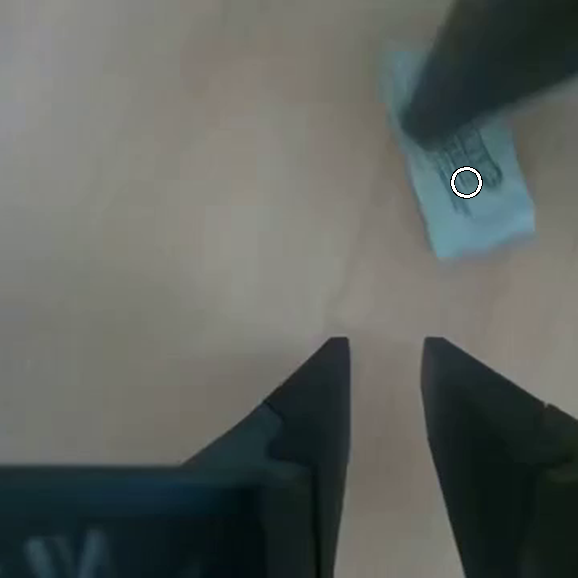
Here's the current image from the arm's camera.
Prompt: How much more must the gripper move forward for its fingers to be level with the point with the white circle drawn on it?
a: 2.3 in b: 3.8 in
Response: a

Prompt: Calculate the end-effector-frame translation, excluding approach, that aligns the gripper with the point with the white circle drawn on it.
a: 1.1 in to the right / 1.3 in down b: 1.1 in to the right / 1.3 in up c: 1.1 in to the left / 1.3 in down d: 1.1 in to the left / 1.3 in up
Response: b

